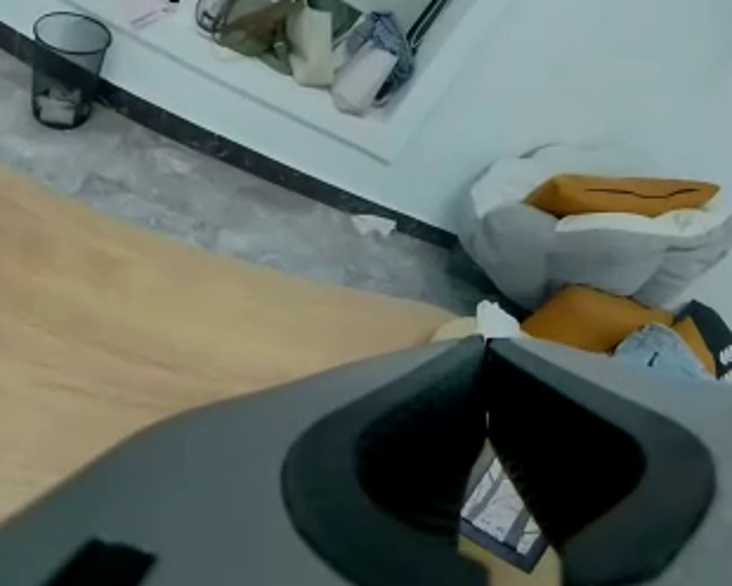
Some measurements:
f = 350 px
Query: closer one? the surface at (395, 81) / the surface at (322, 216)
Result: The surface at (395, 81)
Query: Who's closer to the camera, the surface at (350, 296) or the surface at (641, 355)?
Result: The surface at (350, 296)
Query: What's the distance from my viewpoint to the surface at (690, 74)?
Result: About 801 mm
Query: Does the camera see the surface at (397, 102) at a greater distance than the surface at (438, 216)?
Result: No
